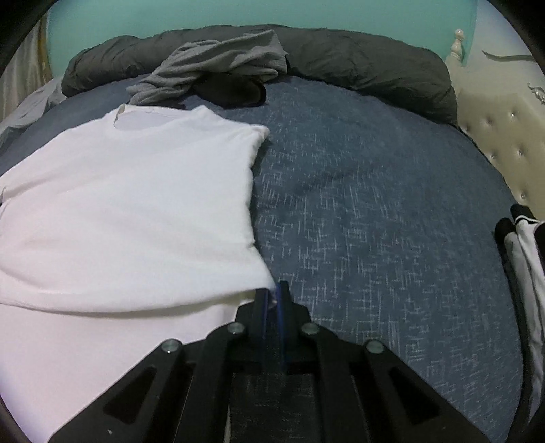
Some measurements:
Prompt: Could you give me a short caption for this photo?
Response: White garment on a dark bed

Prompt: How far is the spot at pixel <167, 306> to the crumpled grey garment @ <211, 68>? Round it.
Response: The distance is about 50 cm.

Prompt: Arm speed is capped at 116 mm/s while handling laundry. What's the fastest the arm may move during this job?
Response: The arm may move at up to 116 mm/s.

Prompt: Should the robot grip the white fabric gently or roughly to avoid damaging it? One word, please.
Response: Gently

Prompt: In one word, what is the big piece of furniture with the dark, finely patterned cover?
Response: Bed

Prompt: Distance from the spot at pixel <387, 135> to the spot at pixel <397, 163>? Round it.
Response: My estimate is 12 cm.

